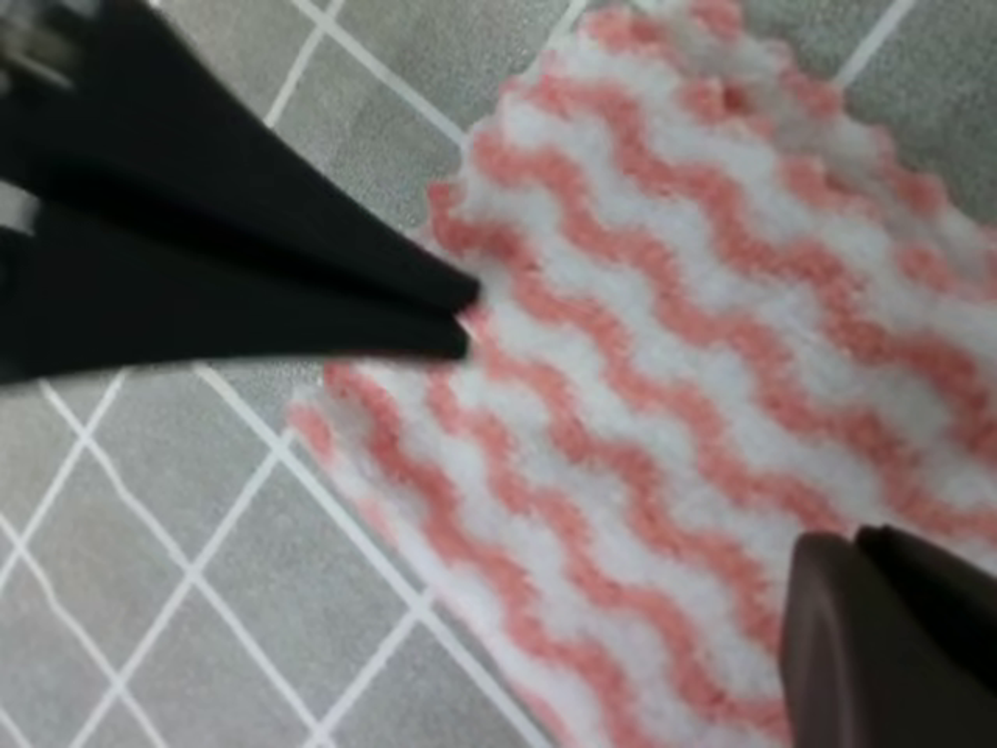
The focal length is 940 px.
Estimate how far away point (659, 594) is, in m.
0.16
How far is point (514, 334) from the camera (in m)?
0.18
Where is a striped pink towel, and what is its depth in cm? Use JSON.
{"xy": [736, 326], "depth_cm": 15.9}
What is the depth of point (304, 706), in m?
0.20
